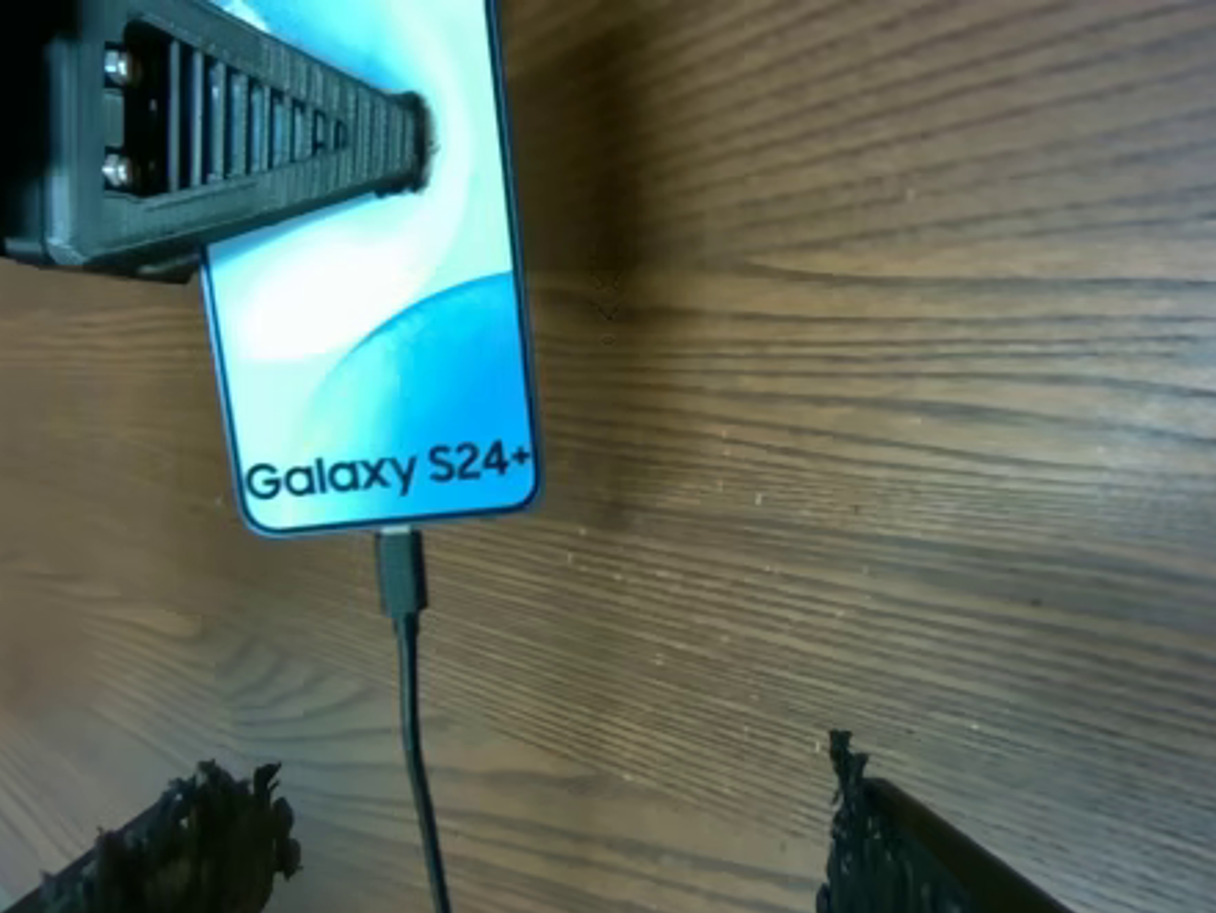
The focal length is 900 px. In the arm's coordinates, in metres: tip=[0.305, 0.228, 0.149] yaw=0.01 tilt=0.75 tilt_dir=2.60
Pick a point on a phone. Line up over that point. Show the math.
Phone: at (368, 321)
Where the gripper would land: (968, 607)
Error right in the picture ≈ -0.109 m
Error up in the picture ≈ 0.067 m
Picture right, in the arm's axes = (cos(yaw), sin(yaw)) = (cos(0.01), sin(0.01)) = (1.000, 0.010)
Picture up, in the arm's axes = (-sin(yaw), cos(yaw)) = (-0.010, 1.000)
Move = error right × picture right + error up × picture up = -0.109 × (1.000, 0.010) + 0.067 × (-0.010, 1.000) = (-0.110, 0.066) m
Goal = tip + move = (0.305, 0.228) + (-0.110, 0.066) = (0.195, 0.294) m
Distance to move = √((-0.110)² + 0.066²) = 0.128 m
Lined up before moving (within 0.02 m)? 0.128 ≥ 0.02, so no
